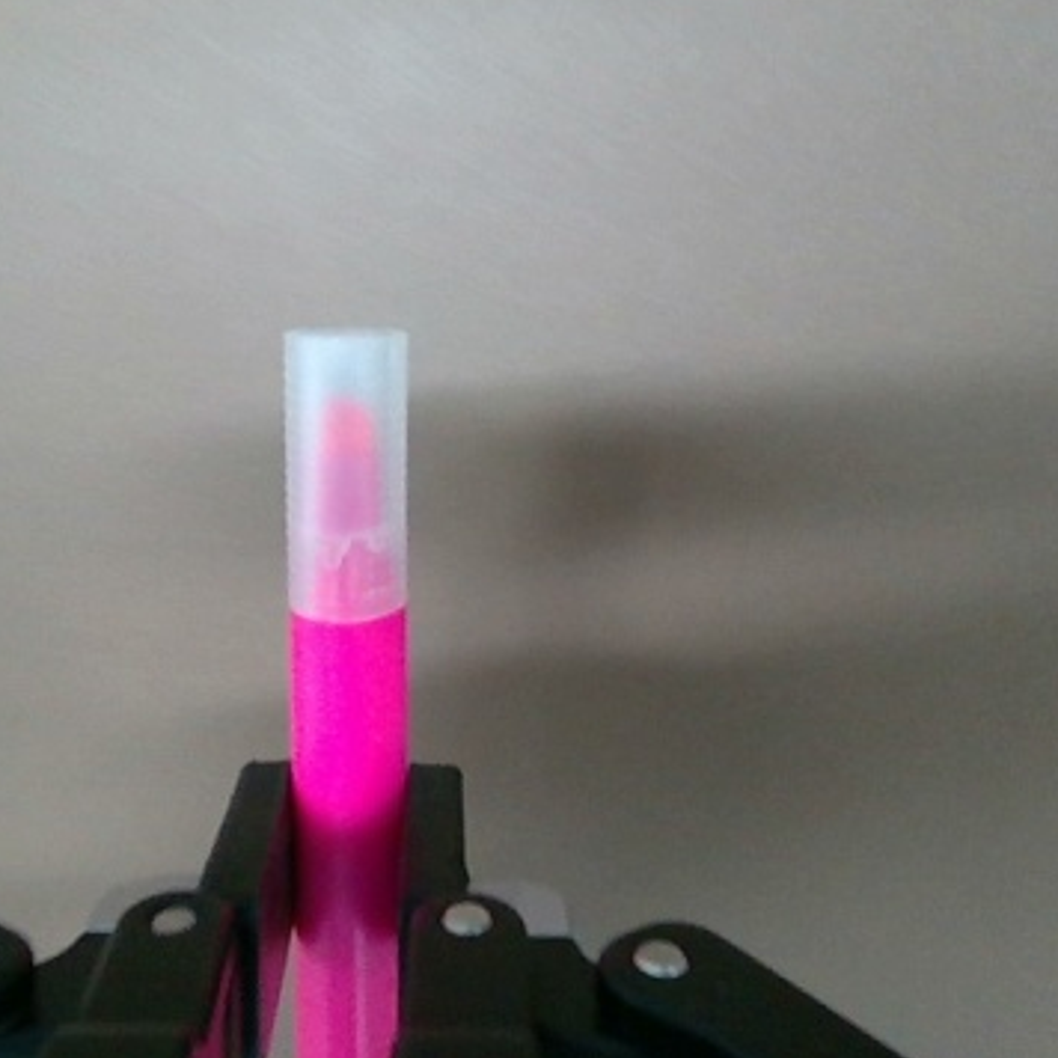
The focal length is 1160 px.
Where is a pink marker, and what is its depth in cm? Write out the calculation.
Location: (340, 372)
Edges: (292, 716), (405, 716)
Span in the image = 405 − 292 = 113 px
True span ≈ 1.4 cm
Distance from the camera = focal length × true span ÷ span in the image = 1160 × 1.4 ÷ 113 = 14.4 cm
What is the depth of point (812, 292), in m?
0.242
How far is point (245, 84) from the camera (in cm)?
24.5
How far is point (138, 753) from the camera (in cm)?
26.5
